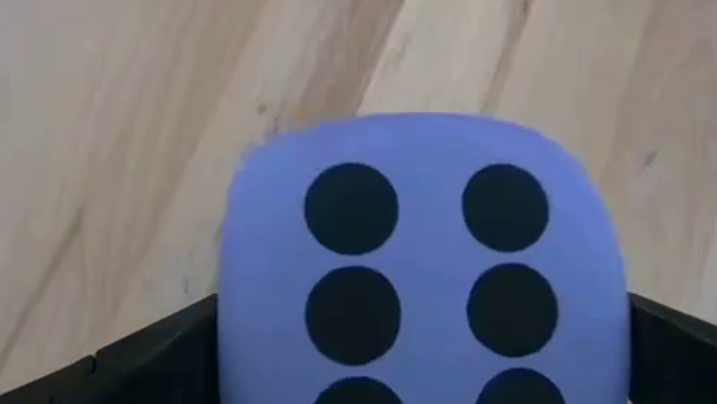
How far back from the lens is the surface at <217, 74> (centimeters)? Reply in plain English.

Seen from the camera, the surface at <217, 74> lies at a depth of 16.3cm.

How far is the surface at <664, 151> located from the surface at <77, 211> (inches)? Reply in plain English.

The 3D distance between the surface at <664, 151> and the surface at <77, 211> comes to 7.6in.

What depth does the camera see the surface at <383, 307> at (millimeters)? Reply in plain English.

From the viewpoint of this photo, the surface at <383, 307> is 83mm away.

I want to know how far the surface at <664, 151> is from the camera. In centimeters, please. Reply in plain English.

Along the camera's viewing axis, the surface at <664, 151> is 16.9cm out.

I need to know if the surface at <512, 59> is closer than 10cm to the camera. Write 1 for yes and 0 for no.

0

